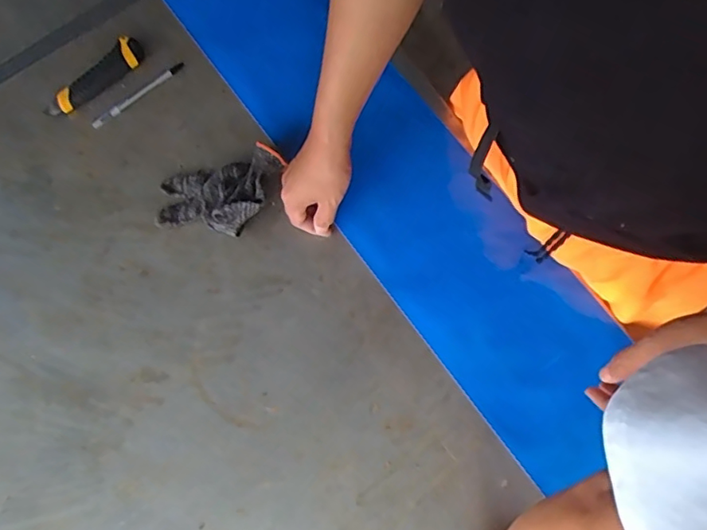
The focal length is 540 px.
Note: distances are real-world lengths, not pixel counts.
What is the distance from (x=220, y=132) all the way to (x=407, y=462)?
0.488 m

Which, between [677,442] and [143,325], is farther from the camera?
[143,325]

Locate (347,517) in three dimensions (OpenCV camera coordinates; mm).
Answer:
(-7, 286, 612)

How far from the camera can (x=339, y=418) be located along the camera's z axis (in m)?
0.637

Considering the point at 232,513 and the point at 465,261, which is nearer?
the point at 232,513

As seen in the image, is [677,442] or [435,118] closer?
[677,442]

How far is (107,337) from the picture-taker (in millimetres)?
660

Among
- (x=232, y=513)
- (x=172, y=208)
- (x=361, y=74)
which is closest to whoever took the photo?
(x=361, y=74)

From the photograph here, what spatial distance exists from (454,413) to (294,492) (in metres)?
0.206

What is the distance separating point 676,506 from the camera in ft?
0.932

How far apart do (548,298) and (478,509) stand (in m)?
0.271

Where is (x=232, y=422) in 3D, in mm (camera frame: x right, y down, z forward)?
(-142, 186, 633)

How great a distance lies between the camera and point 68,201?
2.327 ft

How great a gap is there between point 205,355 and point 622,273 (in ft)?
1.580

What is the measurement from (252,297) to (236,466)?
0.656ft

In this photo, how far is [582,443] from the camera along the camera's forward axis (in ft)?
2.107

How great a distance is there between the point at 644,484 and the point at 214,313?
49.8 cm

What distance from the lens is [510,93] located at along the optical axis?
1.434 feet

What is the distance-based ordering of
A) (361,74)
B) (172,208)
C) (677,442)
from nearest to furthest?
(677,442), (361,74), (172,208)

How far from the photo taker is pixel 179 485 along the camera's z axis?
0.610 m

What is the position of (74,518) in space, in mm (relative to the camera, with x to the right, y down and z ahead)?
(-317, 288, 605)

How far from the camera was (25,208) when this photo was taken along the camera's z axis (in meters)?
0.702

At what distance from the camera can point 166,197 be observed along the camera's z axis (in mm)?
707
